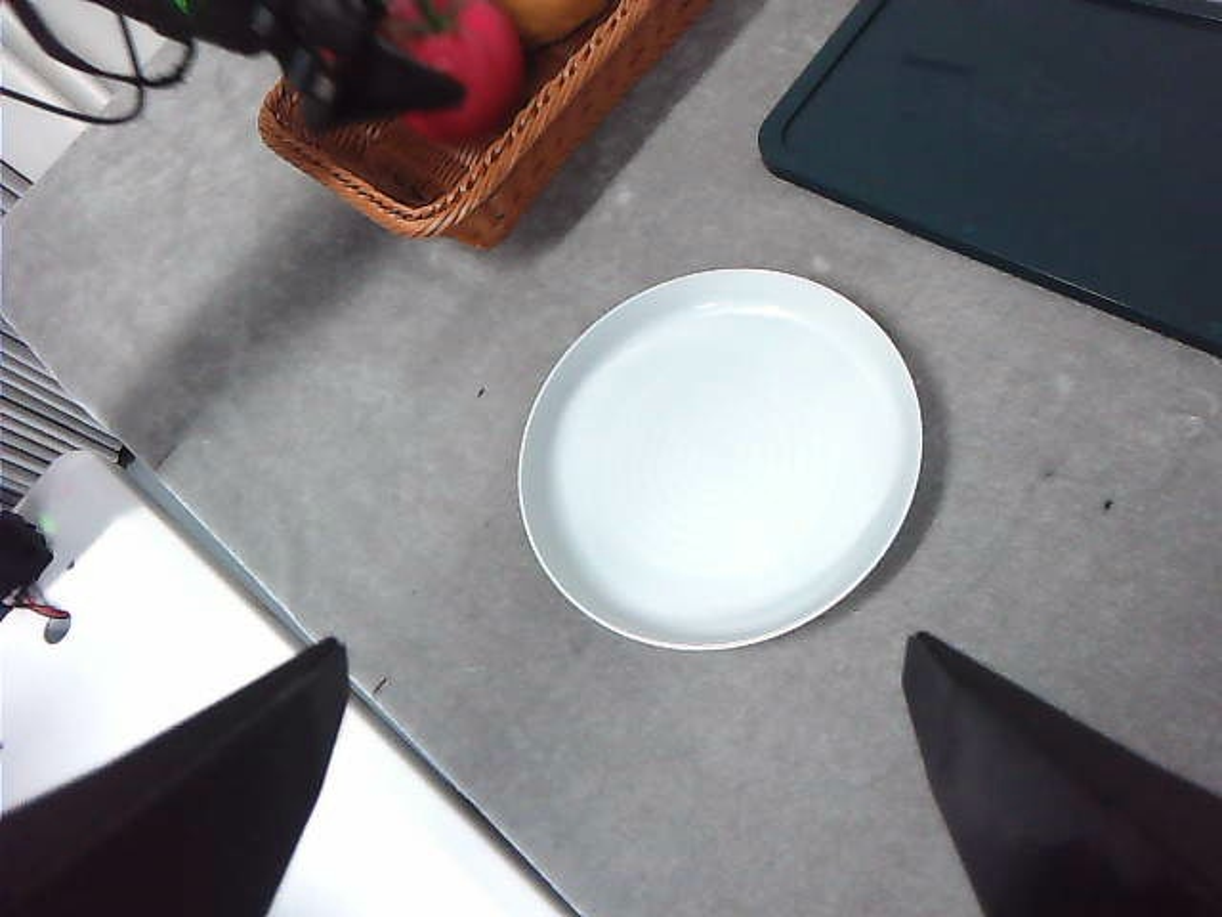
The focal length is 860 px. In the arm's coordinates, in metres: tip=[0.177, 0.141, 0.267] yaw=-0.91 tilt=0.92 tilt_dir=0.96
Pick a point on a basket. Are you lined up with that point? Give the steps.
Basket: at (480, 191)
Spot straight below the gripper: (857, 822)
Gap right in the picture ≈ -0.141 m
Gap up in the picture ≈ 0.289 m
Picture right, in the arm's axes = (cos(yaw), sin(yaw)) = (cos(-0.91), sin(-0.91)) = (0.614, -0.790)
Picture up, in the arm's axes = (-sin(yaw), cos(yaw)) = (0.790, 0.614)
Move = gap right * picture right + gap up * picture up = -0.141 * (0.614, -0.790) + 0.289 * (0.790, 0.614) = (0.142, 0.289) m
Target = tip + move = (0.177, 0.141) + (0.142, 0.289) = (0.319, 0.430) m
Length of the move = sqrt(0.142^2 + 0.289^2) = 0.322 m
Lined up (within 0.02 m)? 0.322 >= 0.02, so no
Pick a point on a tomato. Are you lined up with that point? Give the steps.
Tomato: at (468, 67)
Spot straight below the gripper: (857, 822)
Gap right in the picture ≈ -0.147 m
Gap up in the picture ≈ 0.368 m
Picture right, in the arm's axes = (cos(yaw), sin(yaw)) = (cos(-0.91), sin(-0.91)) = (0.614, -0.790)
Picture up, in the arm's axes = (-sin(yaw), cos(yaw)) = (0.790, 0.614)
Move = gap right * picture right + gap up * picture up = -0.147 * (0.614, -0.790) + 0.368 * (0.790, 0.614) = (0.200, 0.342) m
Target = tip + move = (0.177, 0.141) + (0.200, 0.342) = (0.377, 0.483) m
Length of the move = sqrt(0.200^2 + 0.342^2) = 0.396 m
Lined up (within 0.02 m)? 0.396 >= 0.02, so no
